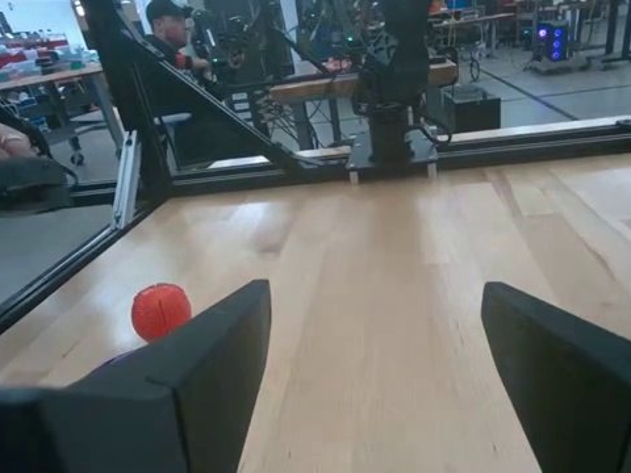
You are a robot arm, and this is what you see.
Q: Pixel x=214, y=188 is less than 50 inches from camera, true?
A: Yes
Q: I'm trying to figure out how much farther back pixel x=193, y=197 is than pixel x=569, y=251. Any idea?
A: Pixel x=193, y=197 is 12.5 inches farther back.
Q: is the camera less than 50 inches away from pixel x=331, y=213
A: Yes
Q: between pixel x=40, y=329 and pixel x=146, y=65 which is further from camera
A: That's pixel x=146, y=65.
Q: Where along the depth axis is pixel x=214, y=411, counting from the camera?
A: Roughly 2.7 inches.
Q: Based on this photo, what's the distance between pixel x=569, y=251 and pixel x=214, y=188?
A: ~19.4 inches
